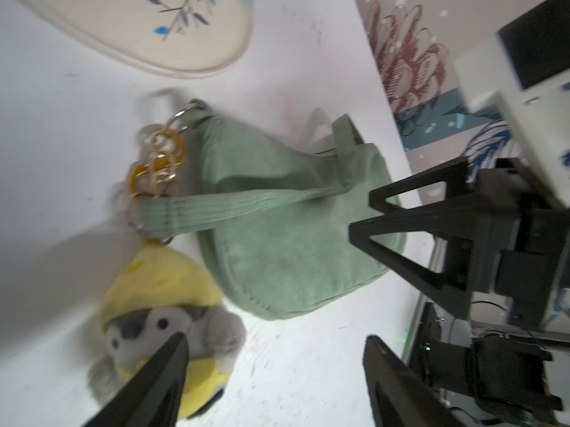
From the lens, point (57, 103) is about 129 mm away.
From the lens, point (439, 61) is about 484 mm away.
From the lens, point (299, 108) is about 286 mm away.
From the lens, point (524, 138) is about 126 mm away.
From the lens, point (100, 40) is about 142 mm away.
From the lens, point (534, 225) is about 114 mm away.
